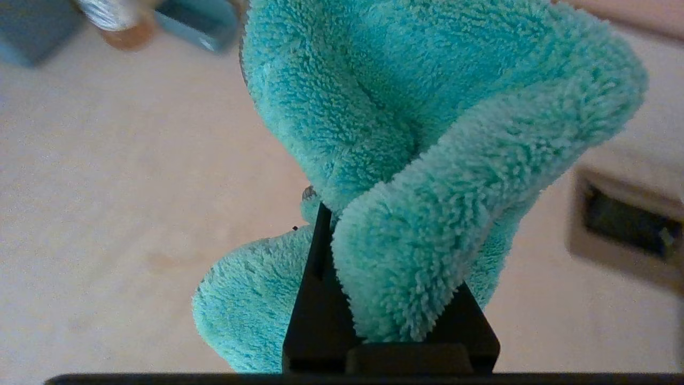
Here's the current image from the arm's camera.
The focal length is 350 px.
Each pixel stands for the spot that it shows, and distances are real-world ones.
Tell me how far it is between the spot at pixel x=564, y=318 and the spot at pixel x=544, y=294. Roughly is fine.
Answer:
About 1 in
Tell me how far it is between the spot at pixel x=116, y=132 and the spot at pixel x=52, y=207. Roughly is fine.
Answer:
About 4 in
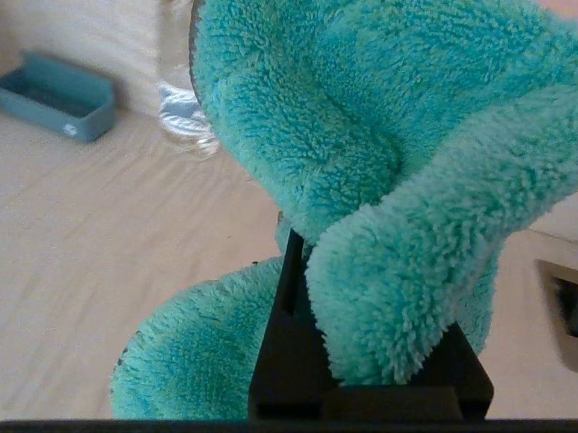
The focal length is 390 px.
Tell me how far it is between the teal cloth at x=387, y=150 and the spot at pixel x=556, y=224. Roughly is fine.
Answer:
About 18 in
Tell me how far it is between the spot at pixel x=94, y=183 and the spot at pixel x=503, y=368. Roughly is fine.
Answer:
About 16 in
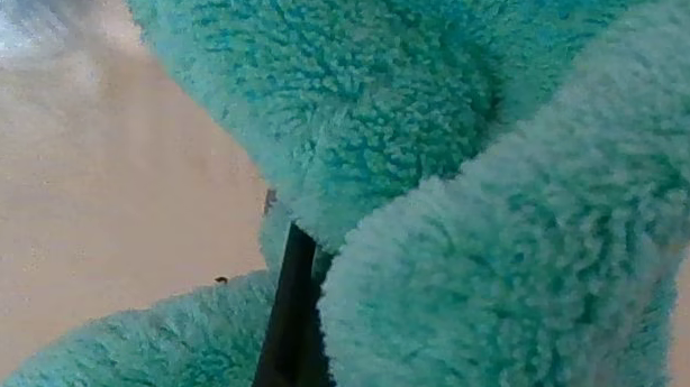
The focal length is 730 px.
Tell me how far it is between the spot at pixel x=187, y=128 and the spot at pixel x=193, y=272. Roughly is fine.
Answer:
About 3 in
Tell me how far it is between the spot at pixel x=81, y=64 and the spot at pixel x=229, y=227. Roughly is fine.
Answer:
About 4 in
